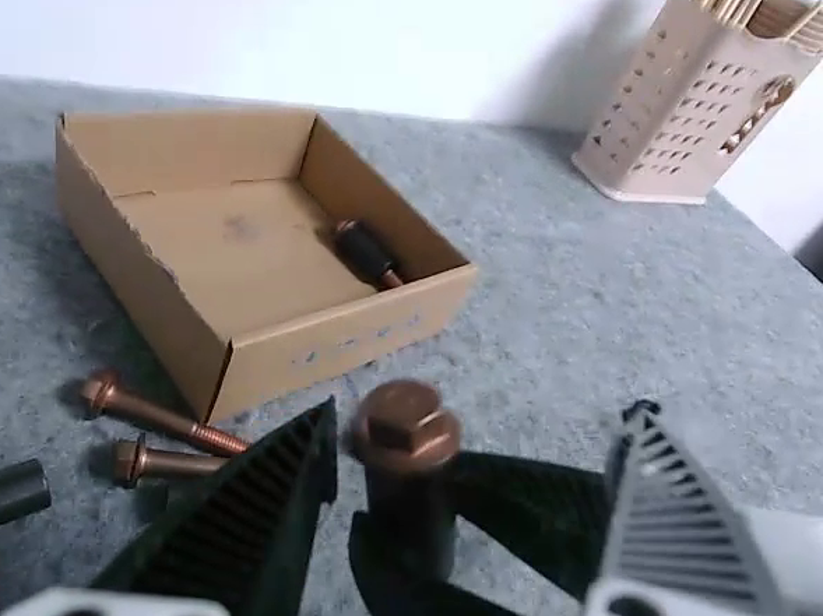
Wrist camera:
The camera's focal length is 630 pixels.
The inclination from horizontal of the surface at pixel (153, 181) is 87 degrees.
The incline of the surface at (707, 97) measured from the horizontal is 88 degrees.
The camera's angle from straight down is 51 degrees.
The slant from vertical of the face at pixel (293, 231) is 89 degrees.
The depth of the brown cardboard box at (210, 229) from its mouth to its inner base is 2.0 inches.
